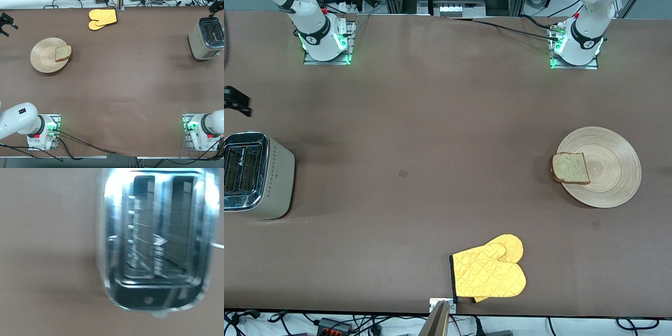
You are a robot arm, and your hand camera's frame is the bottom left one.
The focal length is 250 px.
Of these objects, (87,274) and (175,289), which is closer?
(175,289)

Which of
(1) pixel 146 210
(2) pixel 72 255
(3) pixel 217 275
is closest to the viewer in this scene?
(1) pixel 146 210

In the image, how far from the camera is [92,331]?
1.851 feet

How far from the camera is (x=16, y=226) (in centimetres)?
50.0

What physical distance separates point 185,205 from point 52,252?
278 mm

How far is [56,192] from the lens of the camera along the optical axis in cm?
49.9

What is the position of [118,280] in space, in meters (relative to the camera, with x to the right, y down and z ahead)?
(0.009, 0.041, 0.353)

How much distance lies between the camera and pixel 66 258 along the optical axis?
1.725ft

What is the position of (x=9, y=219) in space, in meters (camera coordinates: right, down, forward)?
(-0.211, -0.068, 0.496)

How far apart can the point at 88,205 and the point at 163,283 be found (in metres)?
0.24

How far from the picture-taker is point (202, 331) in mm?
598

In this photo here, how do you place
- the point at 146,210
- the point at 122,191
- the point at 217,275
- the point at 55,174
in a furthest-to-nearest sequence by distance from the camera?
1. the point at 217,275
2. the point at 55,174
3. the point at 146,210
4. the point at 122,191

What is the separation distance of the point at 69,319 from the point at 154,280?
270 mm

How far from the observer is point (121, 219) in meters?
0.34

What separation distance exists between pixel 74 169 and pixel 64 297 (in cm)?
27.1

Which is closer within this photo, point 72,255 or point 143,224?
point 143,224

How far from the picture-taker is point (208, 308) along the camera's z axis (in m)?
0.59

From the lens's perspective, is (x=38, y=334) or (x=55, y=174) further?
(x=38, y=334)

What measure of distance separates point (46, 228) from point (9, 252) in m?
0.10

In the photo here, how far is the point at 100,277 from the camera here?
0.54 meters

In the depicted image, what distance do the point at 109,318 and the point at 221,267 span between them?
0.890 feet

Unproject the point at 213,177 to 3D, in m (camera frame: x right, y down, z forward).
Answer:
(0.133, -0.098, 0.348)

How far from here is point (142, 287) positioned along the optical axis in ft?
1.18
